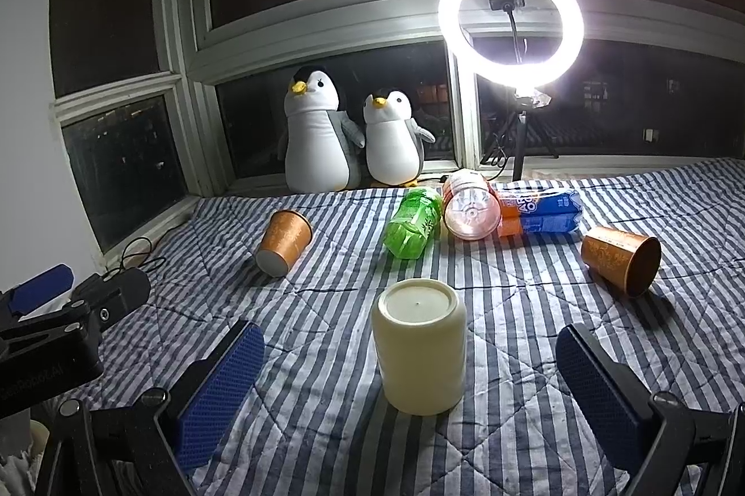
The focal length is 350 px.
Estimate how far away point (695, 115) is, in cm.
68.7
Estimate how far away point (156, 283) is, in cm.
50.1
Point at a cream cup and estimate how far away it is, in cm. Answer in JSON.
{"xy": [420, 348], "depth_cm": 23.7}
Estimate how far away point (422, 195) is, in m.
0.54
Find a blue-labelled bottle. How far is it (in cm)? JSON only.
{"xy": [543, 212], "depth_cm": 48.0}
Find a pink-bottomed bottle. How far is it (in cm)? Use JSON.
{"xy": [471, 212], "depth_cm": 50.6}
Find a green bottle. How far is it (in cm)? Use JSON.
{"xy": [414, 222], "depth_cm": 47.4}
